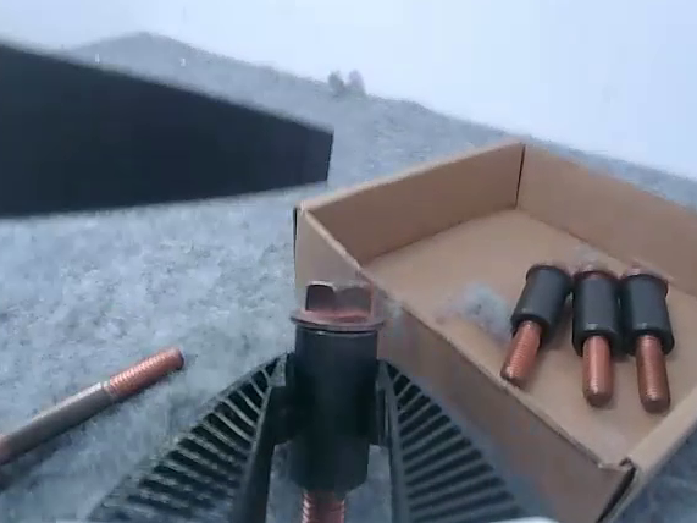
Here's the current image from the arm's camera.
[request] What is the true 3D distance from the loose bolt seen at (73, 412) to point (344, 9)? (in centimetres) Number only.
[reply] 40.1
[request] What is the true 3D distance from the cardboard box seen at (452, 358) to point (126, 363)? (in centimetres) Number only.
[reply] 12.1
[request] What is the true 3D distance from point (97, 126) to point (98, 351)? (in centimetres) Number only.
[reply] 15.9
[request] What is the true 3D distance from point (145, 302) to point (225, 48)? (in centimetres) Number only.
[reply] 41.6
